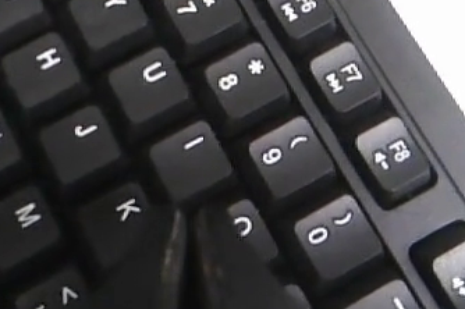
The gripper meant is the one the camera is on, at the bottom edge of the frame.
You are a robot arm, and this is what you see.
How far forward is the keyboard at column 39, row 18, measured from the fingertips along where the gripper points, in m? 0.048
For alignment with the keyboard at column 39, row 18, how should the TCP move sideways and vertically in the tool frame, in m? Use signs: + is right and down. [-0.032, -0.038]
